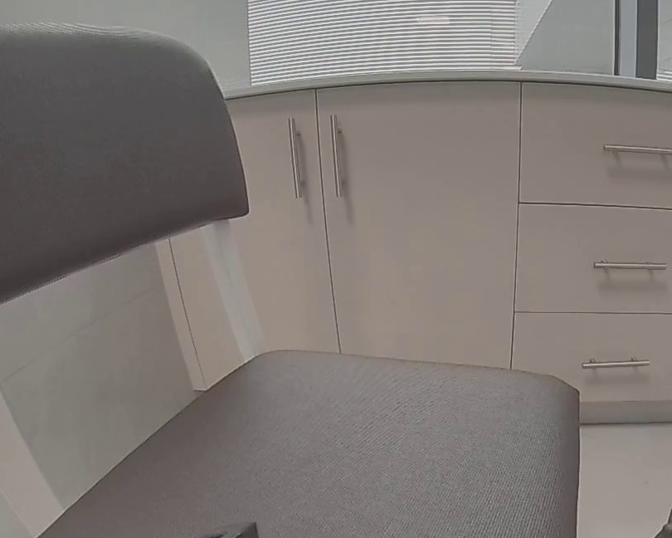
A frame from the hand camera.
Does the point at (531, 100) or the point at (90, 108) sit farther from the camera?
The point at (531, 100)

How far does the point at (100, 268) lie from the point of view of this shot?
838 millimetres

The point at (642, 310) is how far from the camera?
724 millimetres

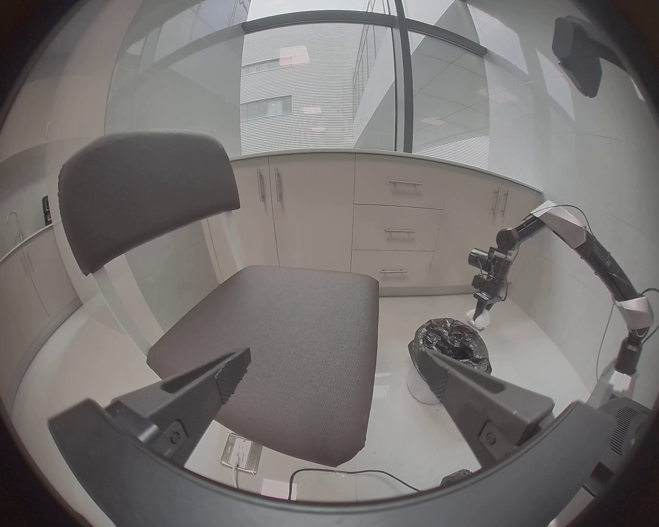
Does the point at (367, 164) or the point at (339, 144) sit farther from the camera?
The point at (339, 144)

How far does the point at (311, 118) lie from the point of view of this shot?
1016 millimetres

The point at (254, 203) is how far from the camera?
764 millimetres

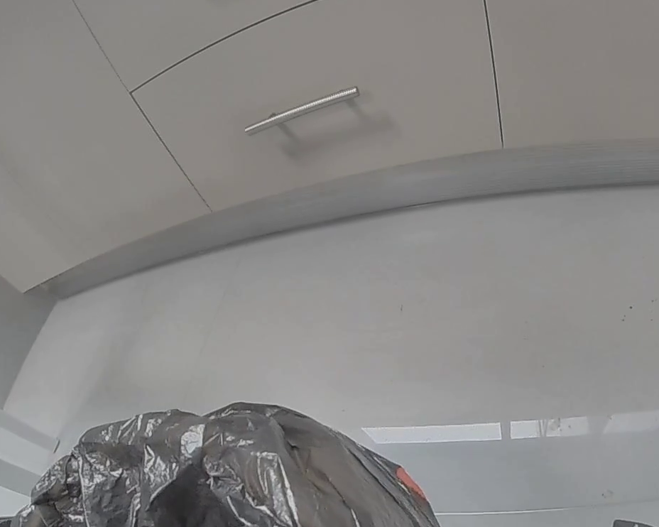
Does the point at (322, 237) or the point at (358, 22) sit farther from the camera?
The point at (322, 237)

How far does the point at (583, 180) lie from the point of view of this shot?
478 millimetres

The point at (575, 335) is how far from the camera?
331 millimetres

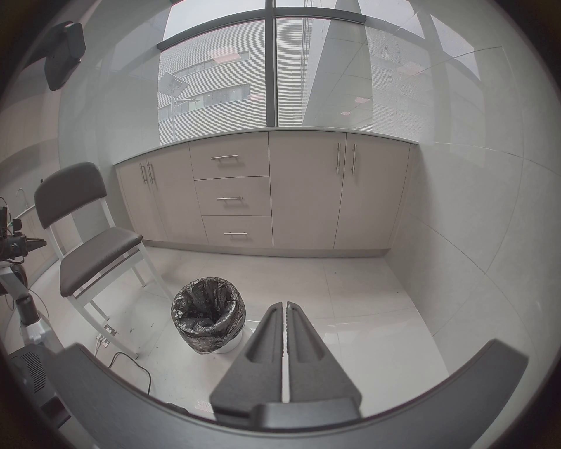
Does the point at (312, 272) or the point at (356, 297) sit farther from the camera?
The point at (312, 272)

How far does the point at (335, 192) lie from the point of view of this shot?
756 millimetres

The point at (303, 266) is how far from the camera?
958 millimetres

